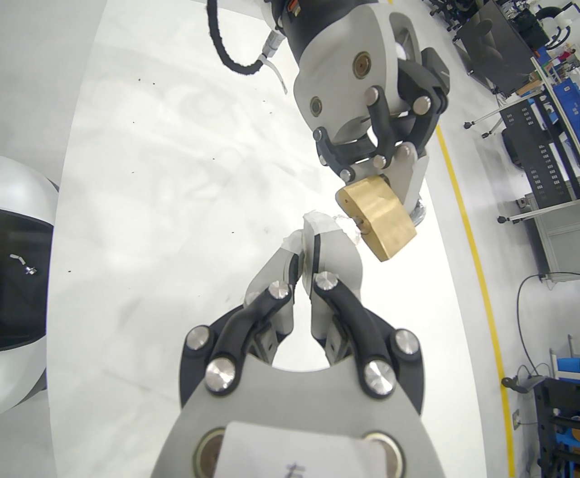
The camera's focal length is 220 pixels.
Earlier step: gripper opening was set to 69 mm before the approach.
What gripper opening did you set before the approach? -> 69 mm
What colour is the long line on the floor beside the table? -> The line on the floor is yellow.
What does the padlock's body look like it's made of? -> Brass-coloured metal
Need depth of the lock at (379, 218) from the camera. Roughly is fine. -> about 13 centimetres
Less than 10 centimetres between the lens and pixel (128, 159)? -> no
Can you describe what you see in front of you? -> My gripper reaches over a white table towards another robot gripper that is holding a padlock, with a workshop floor and equipment off to the right.
